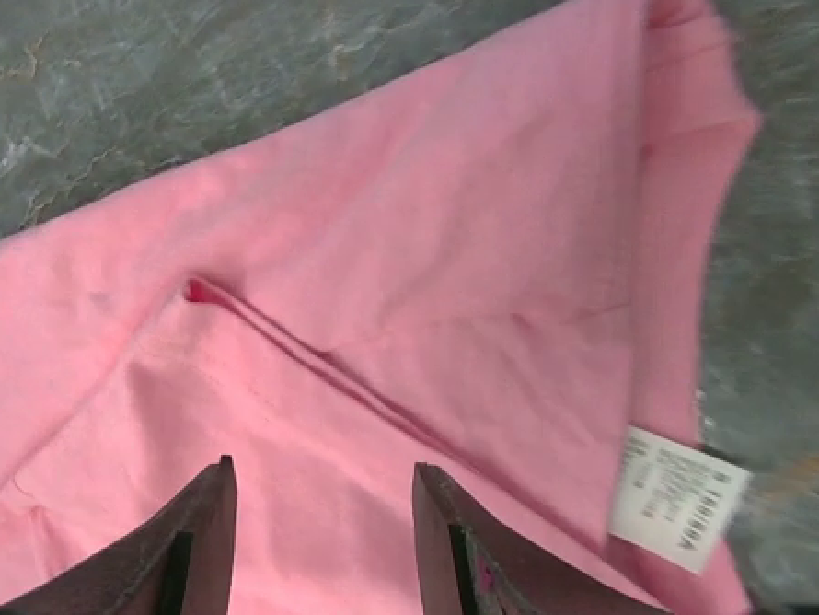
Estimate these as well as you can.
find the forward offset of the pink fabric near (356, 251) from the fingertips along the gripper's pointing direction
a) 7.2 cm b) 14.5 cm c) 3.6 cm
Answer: a)
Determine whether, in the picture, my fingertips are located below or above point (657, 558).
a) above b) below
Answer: a)
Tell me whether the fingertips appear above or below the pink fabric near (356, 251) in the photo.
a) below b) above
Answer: a)
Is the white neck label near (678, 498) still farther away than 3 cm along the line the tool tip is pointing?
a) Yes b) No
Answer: b)
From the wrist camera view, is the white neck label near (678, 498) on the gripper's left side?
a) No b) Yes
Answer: a)
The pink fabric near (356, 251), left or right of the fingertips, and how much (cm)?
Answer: 0.9 cm to the right.
